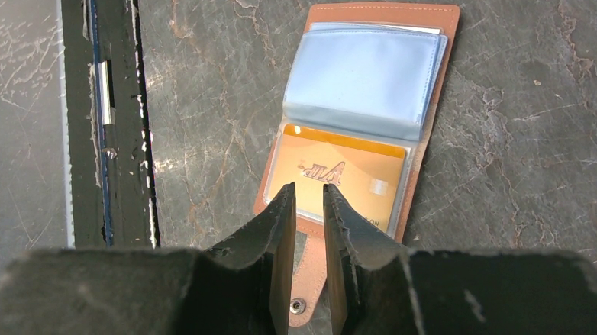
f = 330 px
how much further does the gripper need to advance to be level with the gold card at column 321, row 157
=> Estimated 5.2 cm.
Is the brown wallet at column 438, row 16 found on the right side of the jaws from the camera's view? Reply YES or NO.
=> YES
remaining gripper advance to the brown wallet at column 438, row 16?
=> Roughly 10.5 cm ahead of the tips.
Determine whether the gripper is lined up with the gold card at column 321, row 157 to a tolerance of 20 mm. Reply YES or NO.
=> NO
